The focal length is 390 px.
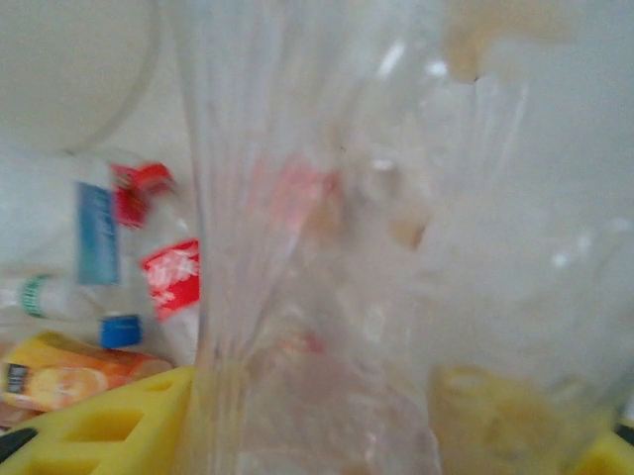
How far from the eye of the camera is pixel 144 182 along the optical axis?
307 millimetres

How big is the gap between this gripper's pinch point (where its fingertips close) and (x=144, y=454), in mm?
45

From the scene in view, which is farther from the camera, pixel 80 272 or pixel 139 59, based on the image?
pixel 139 59

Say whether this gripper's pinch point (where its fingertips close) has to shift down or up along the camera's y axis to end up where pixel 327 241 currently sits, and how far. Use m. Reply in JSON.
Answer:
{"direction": "up", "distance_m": 0.033}

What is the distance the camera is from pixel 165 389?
78 mm

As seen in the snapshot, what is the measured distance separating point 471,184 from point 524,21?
0.400ft

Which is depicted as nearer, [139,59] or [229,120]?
[229,120]

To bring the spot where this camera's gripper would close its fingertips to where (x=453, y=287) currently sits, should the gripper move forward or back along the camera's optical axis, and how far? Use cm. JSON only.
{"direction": "forward", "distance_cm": 15.5}

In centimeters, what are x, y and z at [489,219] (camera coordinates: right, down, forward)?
(11.3, -1.3, 24.8)

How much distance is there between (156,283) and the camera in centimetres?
26.4

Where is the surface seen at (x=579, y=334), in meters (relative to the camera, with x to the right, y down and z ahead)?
(0.153, 0.055, 0.221)

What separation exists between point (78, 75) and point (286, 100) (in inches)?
7.64

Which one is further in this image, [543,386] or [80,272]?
[80,272]

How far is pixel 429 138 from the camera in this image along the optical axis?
0.268m

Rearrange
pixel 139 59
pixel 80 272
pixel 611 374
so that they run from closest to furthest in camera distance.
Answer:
pixel 611 374 → pixel 80 272 → pixel 139 59

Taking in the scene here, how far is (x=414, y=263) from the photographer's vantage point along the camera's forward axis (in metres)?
0.258

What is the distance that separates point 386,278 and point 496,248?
0.234ft

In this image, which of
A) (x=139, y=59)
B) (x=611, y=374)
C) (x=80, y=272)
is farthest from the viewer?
(x=139, y=59)

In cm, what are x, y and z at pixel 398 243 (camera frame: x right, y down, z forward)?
(5.8, 0.3, 26.4)

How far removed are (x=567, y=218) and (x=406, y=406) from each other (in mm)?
148

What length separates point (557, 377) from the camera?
0.221 metres

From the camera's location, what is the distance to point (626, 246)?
0.723ft

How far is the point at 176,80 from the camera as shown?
37.0 centimetres

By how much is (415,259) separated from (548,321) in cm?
8.4

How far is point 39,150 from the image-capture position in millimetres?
424

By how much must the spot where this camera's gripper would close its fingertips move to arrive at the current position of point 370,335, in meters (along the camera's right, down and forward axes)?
(0.037, 0.028, 0.161)

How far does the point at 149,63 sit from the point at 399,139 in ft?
0.886
